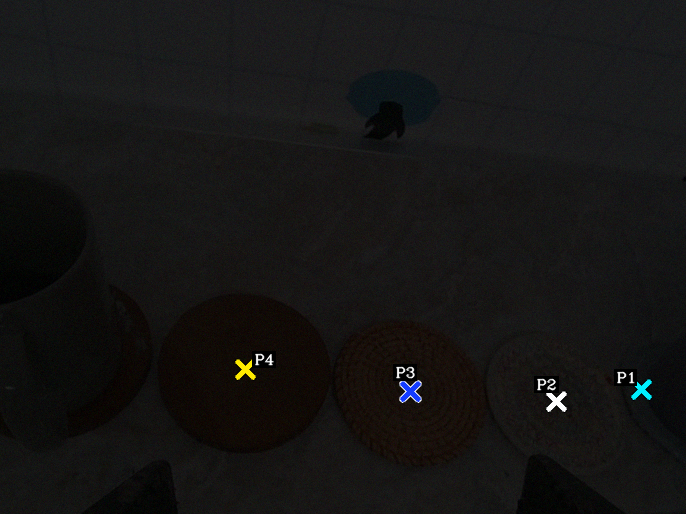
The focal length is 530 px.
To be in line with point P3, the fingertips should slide 4.5cm to the right.
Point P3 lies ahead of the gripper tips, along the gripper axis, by 22.4cm.
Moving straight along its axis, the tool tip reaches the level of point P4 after 21.2cm.
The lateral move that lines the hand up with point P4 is 6.3cm to the left.
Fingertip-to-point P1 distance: 38.2cm.
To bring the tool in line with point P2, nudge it right.
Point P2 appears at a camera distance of 37.9cm.
